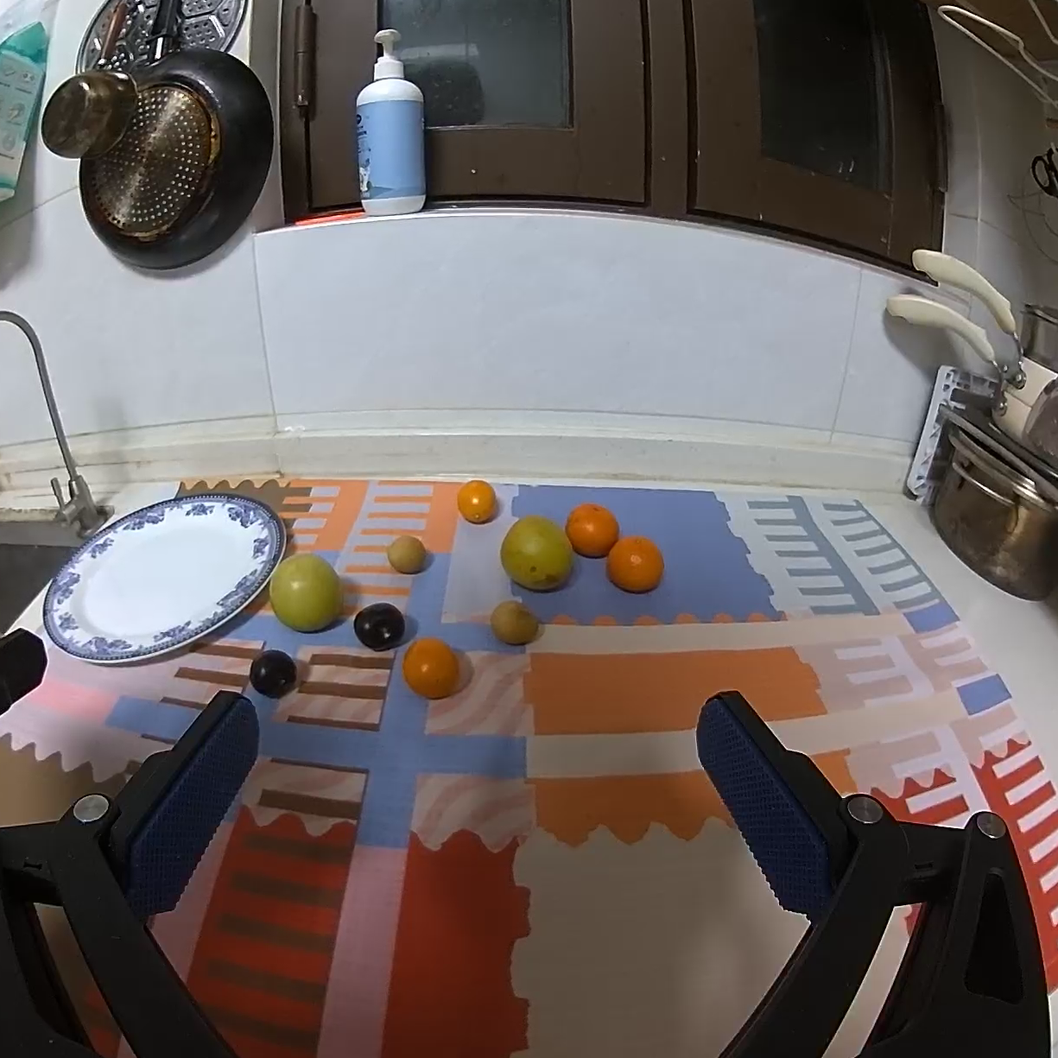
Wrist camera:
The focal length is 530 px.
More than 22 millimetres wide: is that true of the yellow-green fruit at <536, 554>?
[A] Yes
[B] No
A
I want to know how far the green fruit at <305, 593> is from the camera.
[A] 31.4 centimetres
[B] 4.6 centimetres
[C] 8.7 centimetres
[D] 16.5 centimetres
A
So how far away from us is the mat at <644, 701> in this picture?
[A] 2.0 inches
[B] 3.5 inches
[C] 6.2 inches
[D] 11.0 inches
D
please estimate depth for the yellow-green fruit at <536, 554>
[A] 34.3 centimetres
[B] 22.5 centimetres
A
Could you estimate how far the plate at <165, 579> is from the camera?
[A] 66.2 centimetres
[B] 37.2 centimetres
B
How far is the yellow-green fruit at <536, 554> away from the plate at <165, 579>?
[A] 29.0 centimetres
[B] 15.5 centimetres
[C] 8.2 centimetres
A
